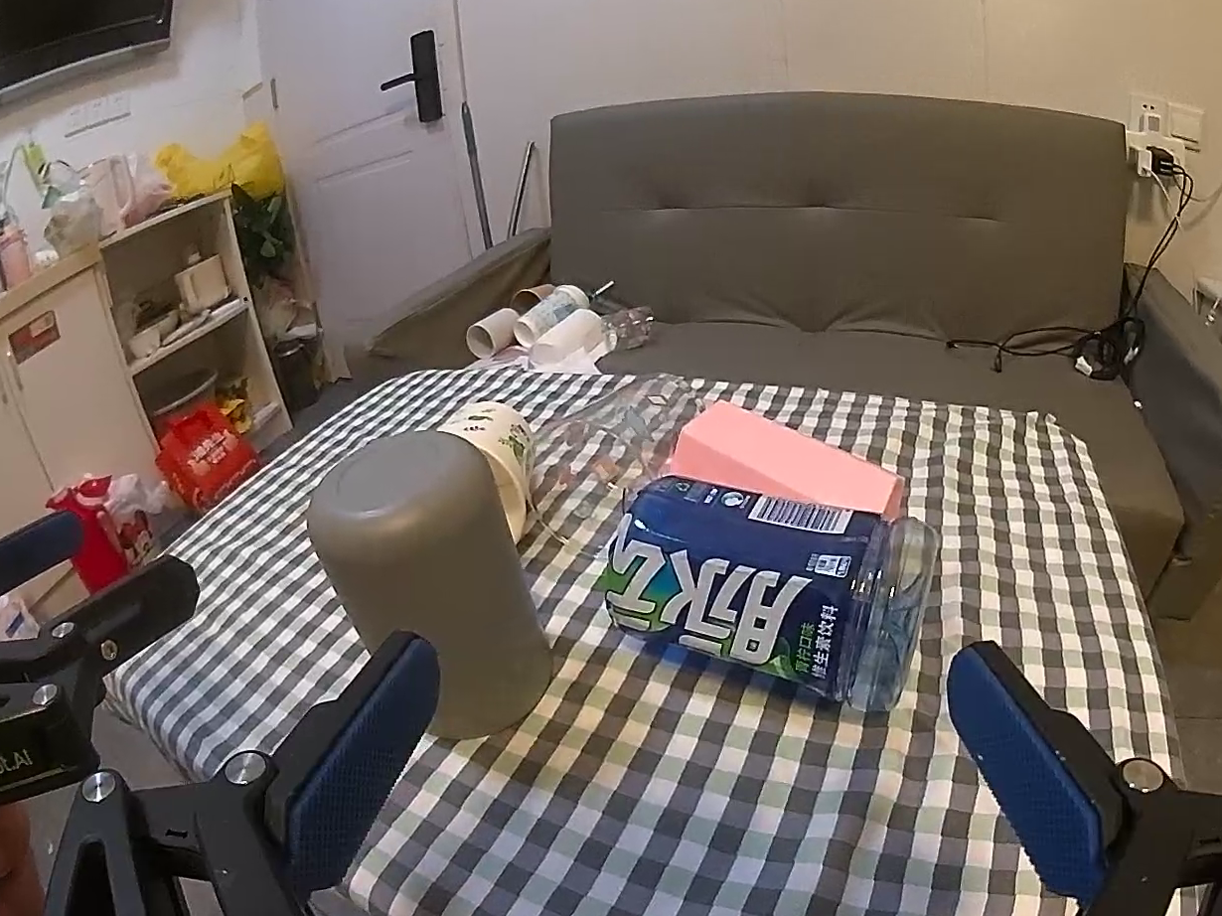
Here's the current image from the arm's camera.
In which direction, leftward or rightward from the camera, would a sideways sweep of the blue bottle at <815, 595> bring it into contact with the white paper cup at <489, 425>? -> leftward
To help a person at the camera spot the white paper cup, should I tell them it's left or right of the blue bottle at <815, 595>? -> left
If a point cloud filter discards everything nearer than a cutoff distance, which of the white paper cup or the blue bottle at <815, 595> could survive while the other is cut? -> the white paper cup
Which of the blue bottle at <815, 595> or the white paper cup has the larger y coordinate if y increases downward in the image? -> the blue bottle
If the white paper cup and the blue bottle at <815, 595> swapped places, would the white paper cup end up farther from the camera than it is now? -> no
